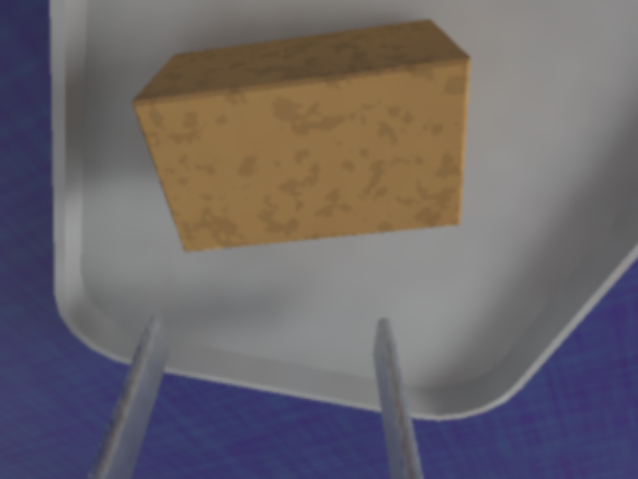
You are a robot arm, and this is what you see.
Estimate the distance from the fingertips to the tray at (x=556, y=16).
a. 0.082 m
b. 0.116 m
b.
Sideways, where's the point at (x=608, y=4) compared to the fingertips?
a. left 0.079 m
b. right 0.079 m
b.
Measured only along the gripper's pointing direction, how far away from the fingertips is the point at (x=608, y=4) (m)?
0.015 m.
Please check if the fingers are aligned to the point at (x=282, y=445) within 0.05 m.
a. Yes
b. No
b.
